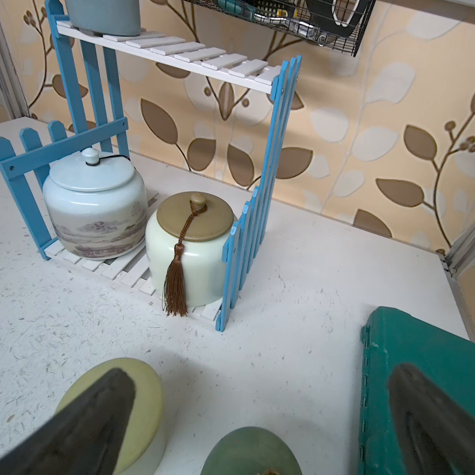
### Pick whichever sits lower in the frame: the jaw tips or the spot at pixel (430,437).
The spot at pixel (430,437) is lower in the frame.

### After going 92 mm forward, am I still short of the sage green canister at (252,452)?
No.

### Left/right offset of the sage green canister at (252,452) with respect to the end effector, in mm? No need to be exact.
It's 4 mm left.

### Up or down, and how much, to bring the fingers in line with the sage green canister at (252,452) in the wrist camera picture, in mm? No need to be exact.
Offset is 145 mm down.

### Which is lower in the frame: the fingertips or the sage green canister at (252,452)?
In the frame, the sage green canister at (252,452) appears lower than the fingertips.

